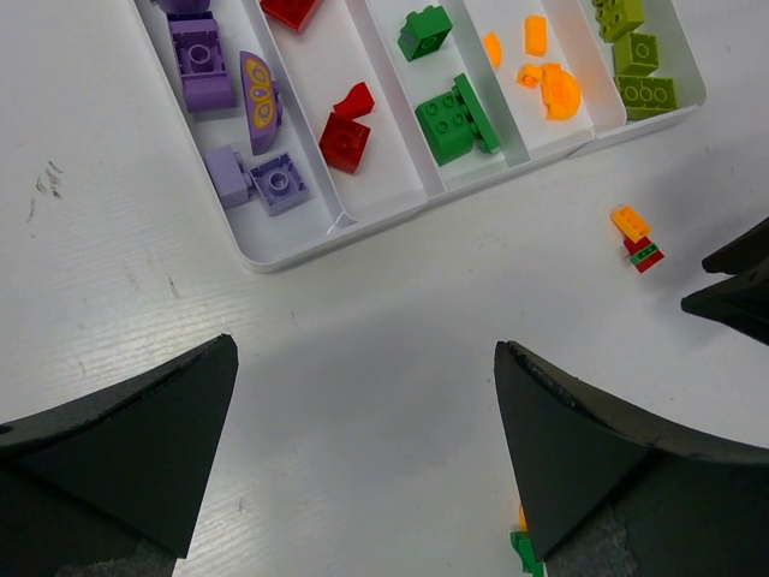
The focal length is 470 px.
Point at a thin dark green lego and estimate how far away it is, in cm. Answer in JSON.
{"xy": [428, 27], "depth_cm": 36.0}
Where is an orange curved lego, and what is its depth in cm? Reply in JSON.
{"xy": [561, 93], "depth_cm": 41.4}
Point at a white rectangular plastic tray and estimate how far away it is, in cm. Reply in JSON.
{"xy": [349, 45], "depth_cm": 37.5}
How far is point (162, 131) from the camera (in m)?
0.335
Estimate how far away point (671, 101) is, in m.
0.432
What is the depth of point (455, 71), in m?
0.398
